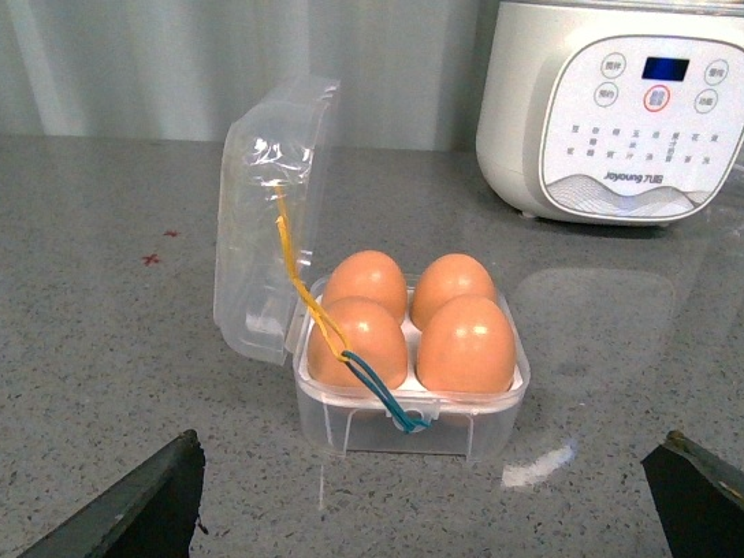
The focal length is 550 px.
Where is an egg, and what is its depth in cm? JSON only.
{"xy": [467, 354], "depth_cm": 21.9}
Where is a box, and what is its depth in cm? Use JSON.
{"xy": [272, 156], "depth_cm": 16.8}
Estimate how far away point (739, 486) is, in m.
0.08
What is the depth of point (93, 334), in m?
0.31
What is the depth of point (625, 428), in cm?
26.2
